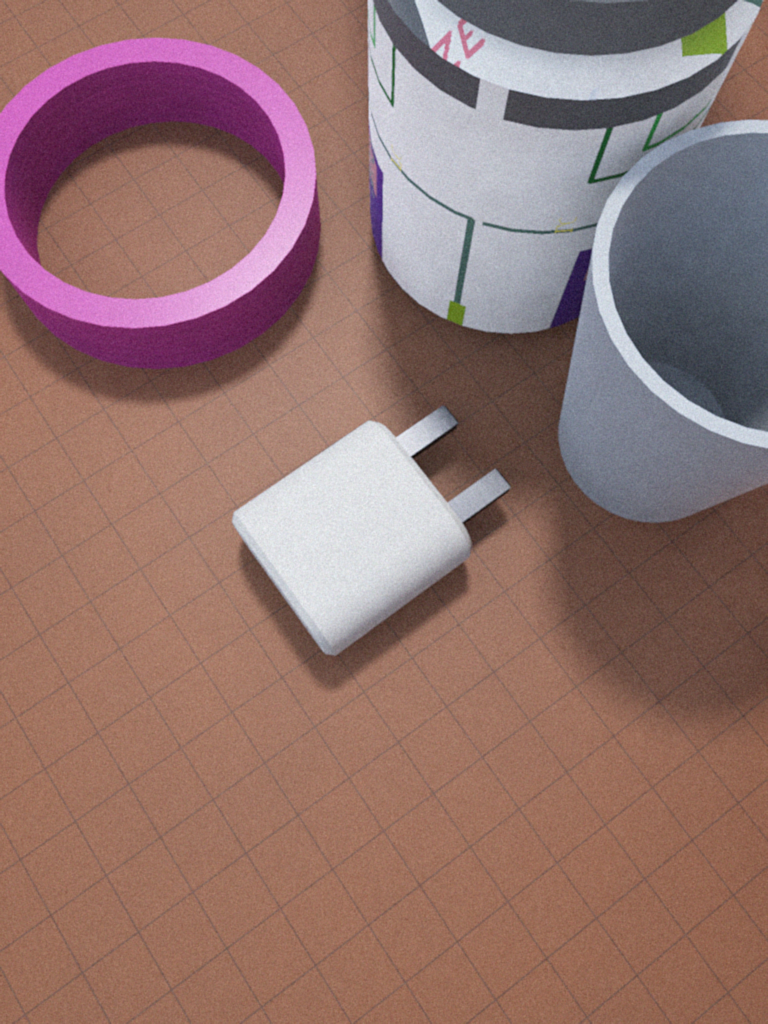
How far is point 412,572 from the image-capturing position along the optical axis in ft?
0.688

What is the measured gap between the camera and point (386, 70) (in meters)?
0.181

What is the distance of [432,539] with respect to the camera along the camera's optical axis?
0.690ft

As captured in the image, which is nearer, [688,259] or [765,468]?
[765,468]

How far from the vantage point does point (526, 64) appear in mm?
157

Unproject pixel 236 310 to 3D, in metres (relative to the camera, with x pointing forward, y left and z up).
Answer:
(0.230, 0.039, 0.053)

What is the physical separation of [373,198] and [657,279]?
0.079 meters

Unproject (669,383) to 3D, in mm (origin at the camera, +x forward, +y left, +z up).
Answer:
(242, -79, 36)

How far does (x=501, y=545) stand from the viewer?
233 millimetres

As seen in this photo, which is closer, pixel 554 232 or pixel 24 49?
pixel 554 232

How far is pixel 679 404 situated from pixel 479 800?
0.112 meters

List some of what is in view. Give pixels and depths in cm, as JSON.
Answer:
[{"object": "charger", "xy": [362, 529], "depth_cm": 21.0}, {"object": "cup", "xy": [680, 327], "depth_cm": 22.8}]

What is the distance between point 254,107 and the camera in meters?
0.247

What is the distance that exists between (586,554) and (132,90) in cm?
18.8

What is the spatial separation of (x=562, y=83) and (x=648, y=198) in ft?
0.106

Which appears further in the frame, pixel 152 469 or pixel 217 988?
pixel 152 469

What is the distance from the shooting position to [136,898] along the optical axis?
207 millimetres

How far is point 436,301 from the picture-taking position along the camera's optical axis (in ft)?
0.784
